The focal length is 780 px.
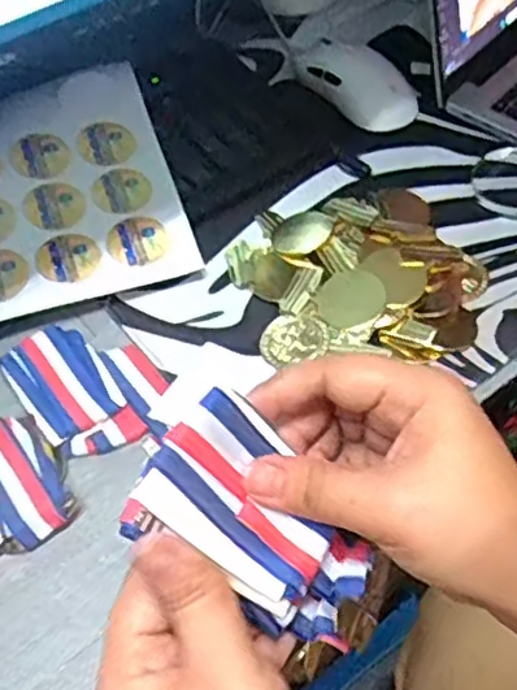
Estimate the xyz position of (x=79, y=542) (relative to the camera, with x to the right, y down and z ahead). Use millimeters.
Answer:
(-97, 108, 432)

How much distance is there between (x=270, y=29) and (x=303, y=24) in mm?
30

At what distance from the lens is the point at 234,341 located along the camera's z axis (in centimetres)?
50.3

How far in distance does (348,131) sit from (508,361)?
0.796 ft

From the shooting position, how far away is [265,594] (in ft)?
0.921

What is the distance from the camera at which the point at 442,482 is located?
25.7 centimetres

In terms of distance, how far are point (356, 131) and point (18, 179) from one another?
0.255m

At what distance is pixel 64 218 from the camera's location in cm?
54.9

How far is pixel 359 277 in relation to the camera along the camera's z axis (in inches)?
20.02

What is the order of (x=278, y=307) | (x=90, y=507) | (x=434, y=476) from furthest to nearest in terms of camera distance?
(x=278, y=307)
(x=90, y=507)
(x=434, y=476)

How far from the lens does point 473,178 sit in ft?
1.871

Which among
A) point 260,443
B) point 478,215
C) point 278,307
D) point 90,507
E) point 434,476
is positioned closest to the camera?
point 434,476

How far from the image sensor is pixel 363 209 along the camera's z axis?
0.542 m

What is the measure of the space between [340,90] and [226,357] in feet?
0.873

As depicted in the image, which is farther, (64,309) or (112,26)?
(112,26)

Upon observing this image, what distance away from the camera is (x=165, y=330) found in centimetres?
51.8

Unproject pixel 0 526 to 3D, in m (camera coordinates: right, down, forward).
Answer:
(-0.136, 0.097, 0.424)

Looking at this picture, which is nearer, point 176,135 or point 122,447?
point 122,447

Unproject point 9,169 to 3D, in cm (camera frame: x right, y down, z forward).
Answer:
(-17.4, -12.3, 57.1)

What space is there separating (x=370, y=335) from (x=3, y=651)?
0.888 ft

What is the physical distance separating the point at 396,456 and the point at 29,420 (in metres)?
0.268

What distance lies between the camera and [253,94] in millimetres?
631

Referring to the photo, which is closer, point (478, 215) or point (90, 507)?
point (90, 507)
